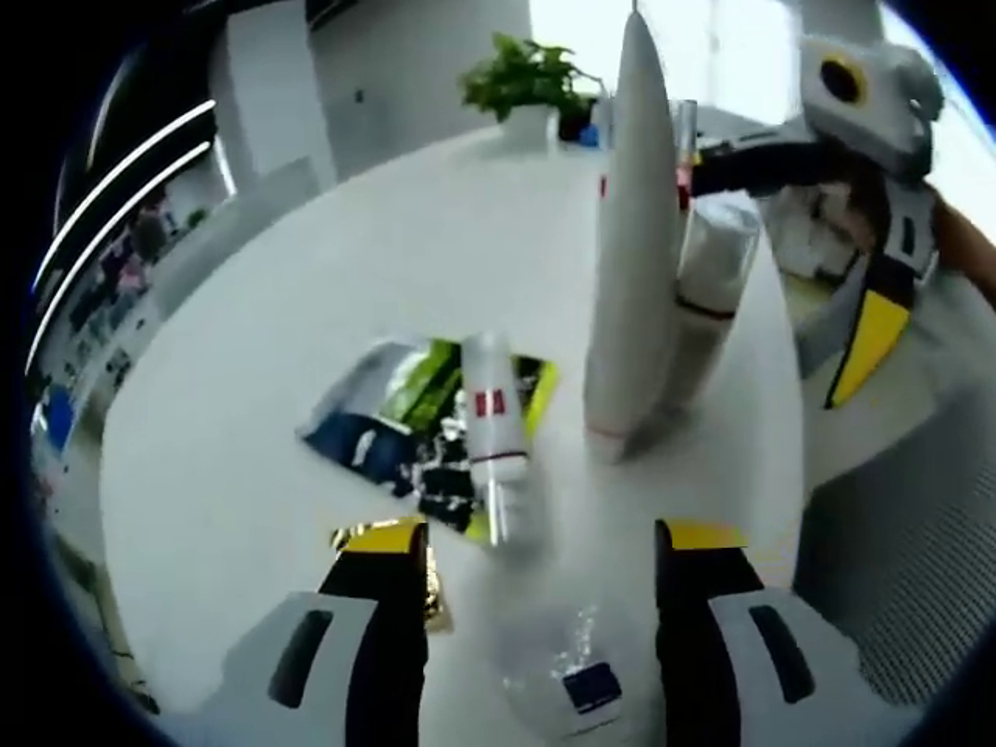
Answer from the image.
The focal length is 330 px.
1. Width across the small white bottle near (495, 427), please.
2.7 centimetres
